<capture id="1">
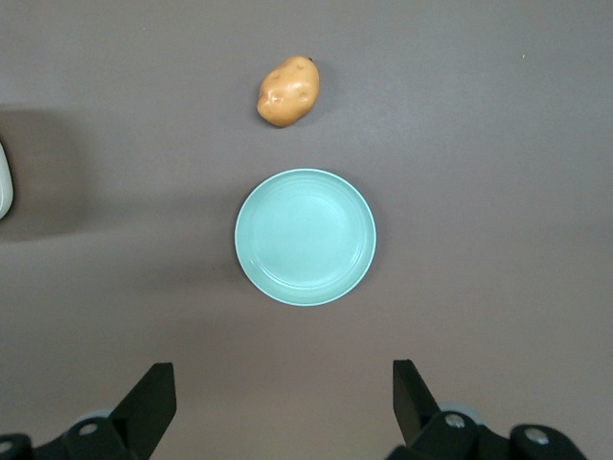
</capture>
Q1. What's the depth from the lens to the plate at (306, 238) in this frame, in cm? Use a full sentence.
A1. Looking through the camera, the plate at (306, 238) is about 53.1 cm away.

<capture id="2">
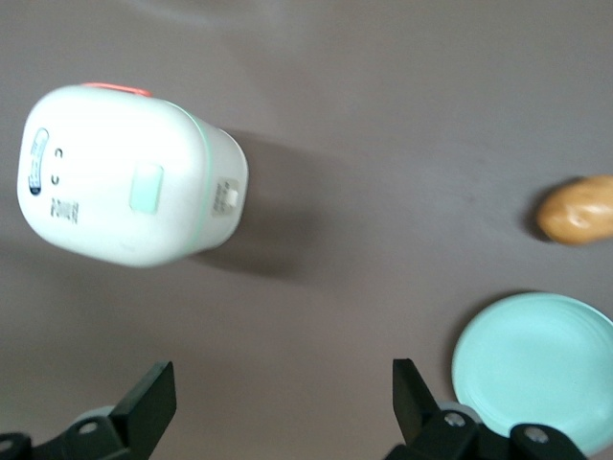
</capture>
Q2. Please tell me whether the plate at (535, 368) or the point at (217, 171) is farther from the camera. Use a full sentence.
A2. Between the plate at (535, 368) and the point at (217, 171), the greater distance from the camera belongs to the plate at (535, 368).

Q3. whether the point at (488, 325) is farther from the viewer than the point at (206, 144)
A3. Yes

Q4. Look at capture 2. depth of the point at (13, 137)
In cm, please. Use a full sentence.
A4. The camera sees the point at (13, 137) at a depth of 55.2 cm.

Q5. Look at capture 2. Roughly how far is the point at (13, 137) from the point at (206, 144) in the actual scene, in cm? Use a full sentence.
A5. Taking depth into account, the point at (13, 137) and the point at (206, 144) are 41.3 cm apart.

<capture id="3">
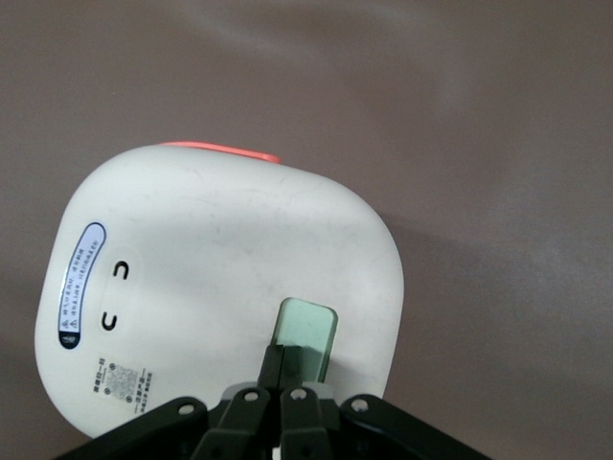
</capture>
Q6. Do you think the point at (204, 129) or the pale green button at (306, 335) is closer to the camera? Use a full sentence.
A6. Between the pale green button at (306, 335) and the point at (204, 129), the nearer to the camera turns out to be the pale green button at (306, 335).

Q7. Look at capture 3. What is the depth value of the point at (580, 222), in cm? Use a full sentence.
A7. The image puts the point at (580, 222) at a depth of 30.3 cm.

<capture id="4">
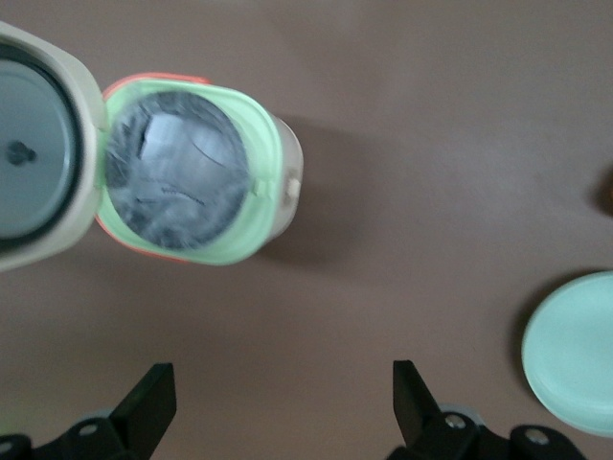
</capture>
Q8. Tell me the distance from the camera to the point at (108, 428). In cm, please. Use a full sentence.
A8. The camera is separated from the point at (108, 428) by 9.4 cm.

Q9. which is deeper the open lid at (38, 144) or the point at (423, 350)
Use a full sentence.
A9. In terms of distance to the camera, between the open lid at (38, 144) and the point at (423, 350) the larger belongs to the point at (423, 350).

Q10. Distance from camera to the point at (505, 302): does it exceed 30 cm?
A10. Yes

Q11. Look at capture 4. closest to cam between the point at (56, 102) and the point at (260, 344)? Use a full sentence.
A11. The nearer to the camera, of the point at (56, 102) and the point at (260, 344), is the point at (56, 102).

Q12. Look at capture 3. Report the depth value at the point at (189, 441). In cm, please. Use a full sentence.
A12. The distance between the camera and the point at (189, 441) comes out to 9.5 cm.

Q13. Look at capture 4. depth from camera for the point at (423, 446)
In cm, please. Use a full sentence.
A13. The point at (423, 446) has a depth from the camera of 8.3 cm.

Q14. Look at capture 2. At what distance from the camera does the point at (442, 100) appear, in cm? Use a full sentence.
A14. The point at (442, 100) lies at roughly 45.0 cm from the camera.

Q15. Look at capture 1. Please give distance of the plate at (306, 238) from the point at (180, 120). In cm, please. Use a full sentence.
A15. A string stretched from the plate at (306, 238) to the point at (180, 120) would measure 23.8 cm.

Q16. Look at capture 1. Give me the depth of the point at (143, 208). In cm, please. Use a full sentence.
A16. The distance between the camera and the point at (143, 208) comes out to 52.7 cm.

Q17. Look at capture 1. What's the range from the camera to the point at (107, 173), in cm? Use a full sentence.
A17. The camera is separated from the point at (107, 173) by 51.6 cm.

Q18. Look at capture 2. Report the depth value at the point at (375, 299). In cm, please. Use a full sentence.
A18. The point at (375, 299) appears at a camera distance of 47.9 cm.

